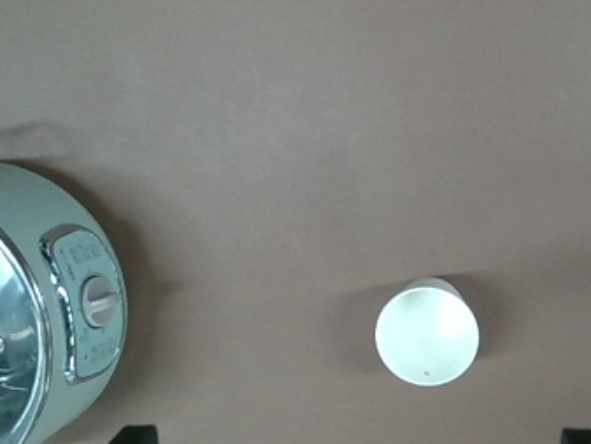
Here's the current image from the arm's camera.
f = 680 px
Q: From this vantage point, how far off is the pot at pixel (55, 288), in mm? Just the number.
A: 525
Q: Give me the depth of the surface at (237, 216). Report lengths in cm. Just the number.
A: 60.9
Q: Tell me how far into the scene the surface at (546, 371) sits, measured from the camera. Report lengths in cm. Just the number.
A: 56.7
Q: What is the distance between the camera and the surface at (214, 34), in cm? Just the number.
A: 59.3
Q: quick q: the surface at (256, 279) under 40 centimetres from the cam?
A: No.
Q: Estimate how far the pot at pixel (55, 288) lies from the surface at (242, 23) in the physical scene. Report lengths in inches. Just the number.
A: 10.2
